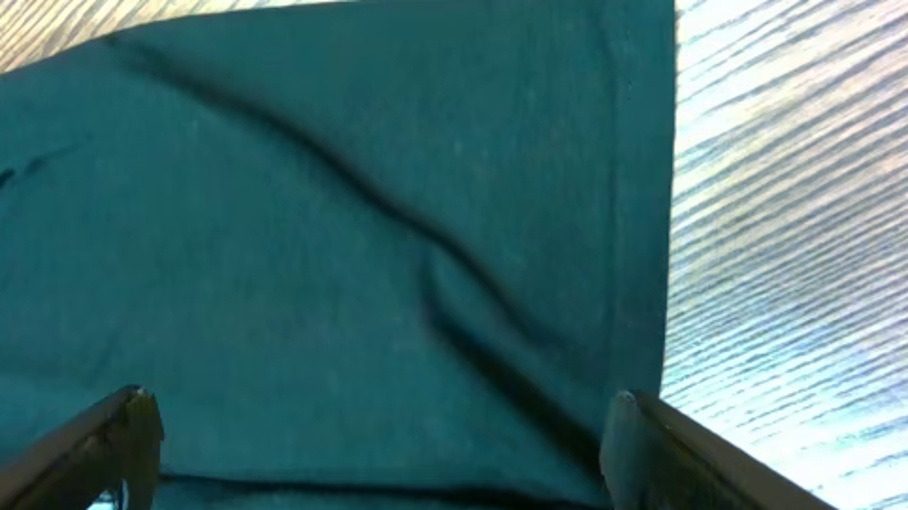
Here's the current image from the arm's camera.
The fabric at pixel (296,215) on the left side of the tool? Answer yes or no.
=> Yes.
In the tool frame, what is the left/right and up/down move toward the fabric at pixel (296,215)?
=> 1.3 in to the left, 1.4 in down.
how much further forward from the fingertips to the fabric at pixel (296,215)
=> 5.7 in.
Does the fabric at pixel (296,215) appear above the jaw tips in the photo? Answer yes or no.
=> Yes.
